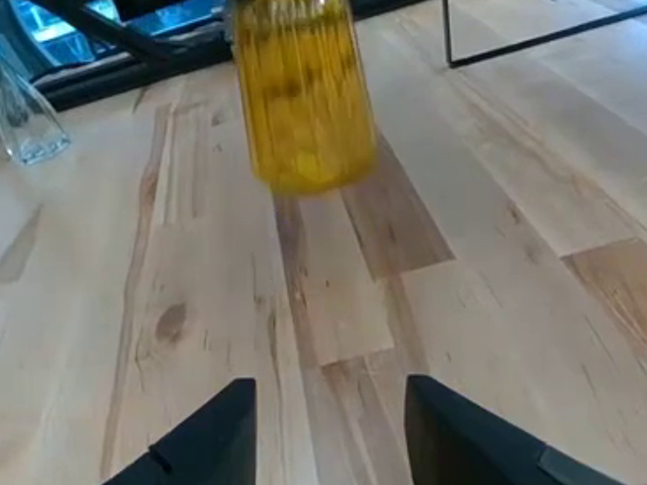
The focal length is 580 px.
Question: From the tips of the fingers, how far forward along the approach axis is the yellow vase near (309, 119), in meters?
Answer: Roughly 0.177 m.

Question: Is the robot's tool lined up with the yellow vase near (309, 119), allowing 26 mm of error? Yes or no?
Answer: no

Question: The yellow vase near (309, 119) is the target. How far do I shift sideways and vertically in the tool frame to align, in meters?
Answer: Right: 0.003 m; up: 0.043 m.

